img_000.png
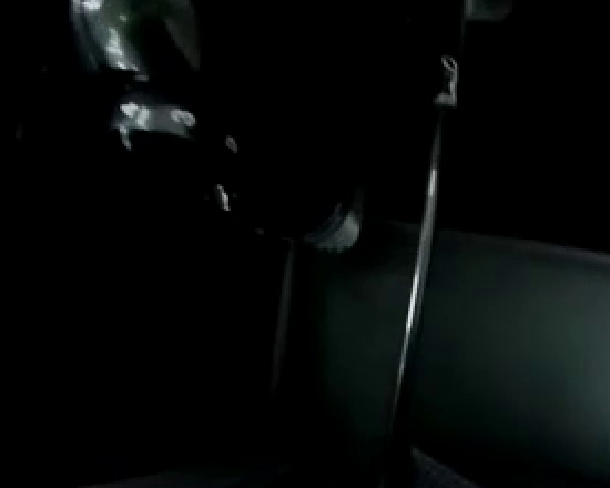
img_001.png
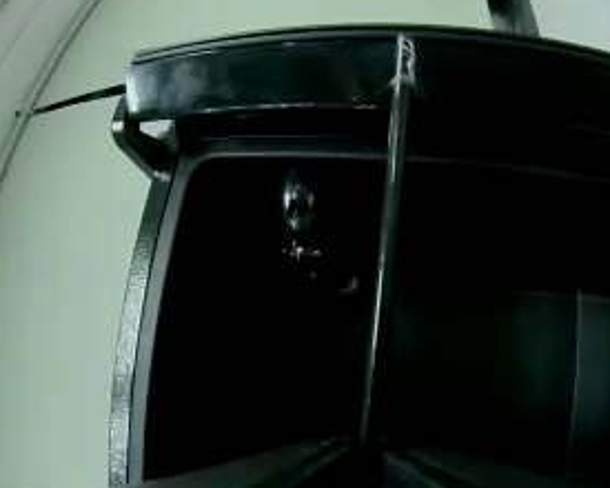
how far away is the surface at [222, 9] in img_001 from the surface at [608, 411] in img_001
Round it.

Straight line: 167cm.

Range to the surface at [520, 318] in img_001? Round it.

Around 41cm.

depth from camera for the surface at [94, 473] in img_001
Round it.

Estimated at 79cm.

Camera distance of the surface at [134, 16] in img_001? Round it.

Maybe 142cm.

